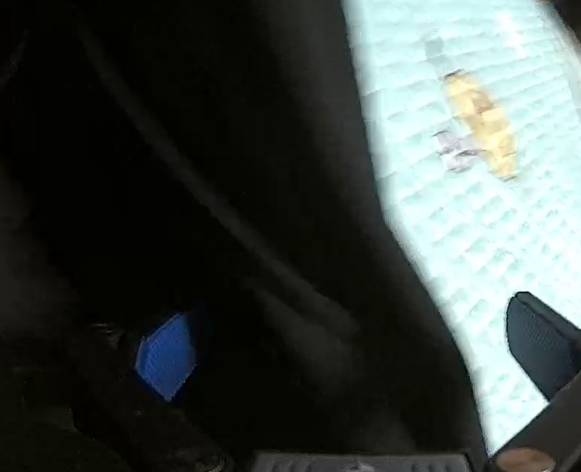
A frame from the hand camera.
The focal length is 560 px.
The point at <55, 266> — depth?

Looks like 0.163 m.

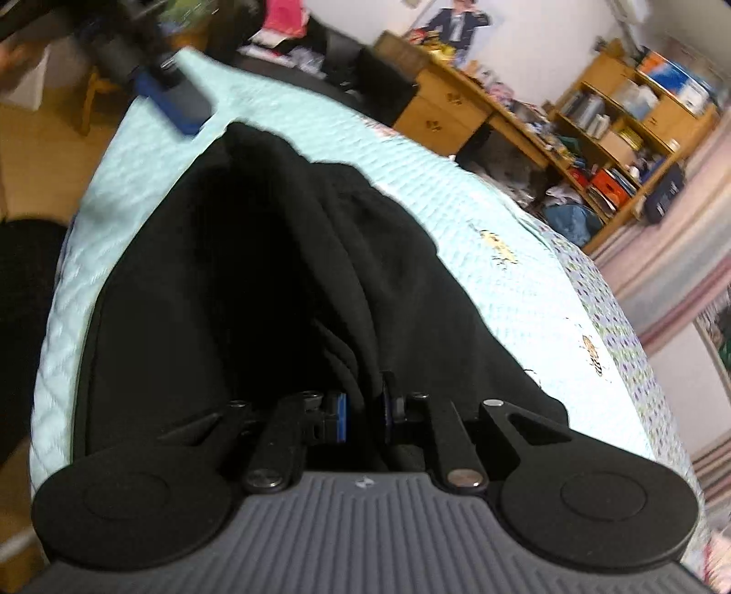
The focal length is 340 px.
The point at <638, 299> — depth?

Looks like 1.664 m.

